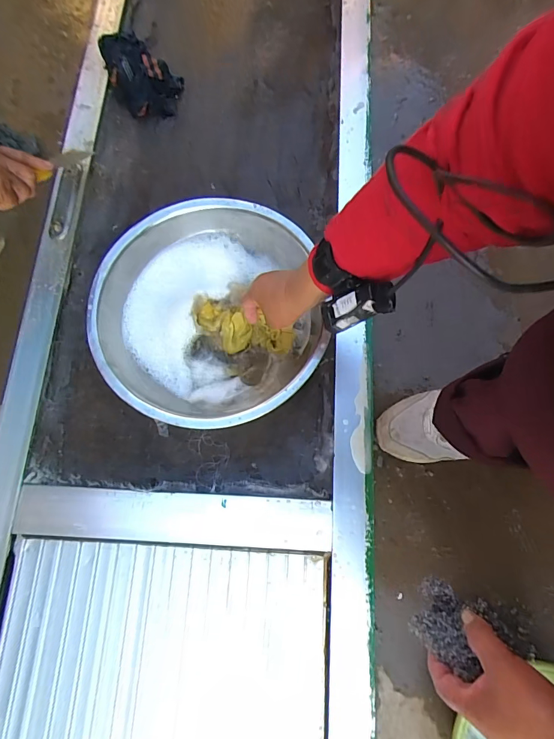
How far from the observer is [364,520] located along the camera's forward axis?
52.3 centimetres

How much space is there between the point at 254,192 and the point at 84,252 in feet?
1.02

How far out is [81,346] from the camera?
613mm

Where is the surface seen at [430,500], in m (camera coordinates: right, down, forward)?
(0.218, 0.186, 0.551)

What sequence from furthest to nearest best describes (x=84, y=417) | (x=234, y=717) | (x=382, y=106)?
1. (x=382, y=106)
2. (x=84, y=417)
3. (x=234, y=717)

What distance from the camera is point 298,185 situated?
2.251ft

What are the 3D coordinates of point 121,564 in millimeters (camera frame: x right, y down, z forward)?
(-212, 266, 529)

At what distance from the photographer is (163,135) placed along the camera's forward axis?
72.1 centimetres

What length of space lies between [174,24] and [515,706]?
110.3cm

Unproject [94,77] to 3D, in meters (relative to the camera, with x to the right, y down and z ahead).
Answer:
(-0.336, -0.538, 0.716)

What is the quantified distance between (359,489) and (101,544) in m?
0.36

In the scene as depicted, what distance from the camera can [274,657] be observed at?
1.629 feet

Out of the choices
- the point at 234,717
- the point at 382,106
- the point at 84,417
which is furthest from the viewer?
the point at 382,106

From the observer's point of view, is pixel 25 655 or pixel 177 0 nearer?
pixel 25 655

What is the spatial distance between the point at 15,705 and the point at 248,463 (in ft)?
1.37

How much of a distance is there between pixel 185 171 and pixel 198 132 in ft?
0.28

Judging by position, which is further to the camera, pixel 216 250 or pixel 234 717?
pixel 216 250

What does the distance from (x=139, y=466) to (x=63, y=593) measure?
0.19m

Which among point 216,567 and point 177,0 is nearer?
point 216,567

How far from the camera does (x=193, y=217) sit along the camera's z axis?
23.48 inches

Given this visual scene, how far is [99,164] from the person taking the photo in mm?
692

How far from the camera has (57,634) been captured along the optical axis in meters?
0.51

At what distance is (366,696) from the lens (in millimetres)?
475
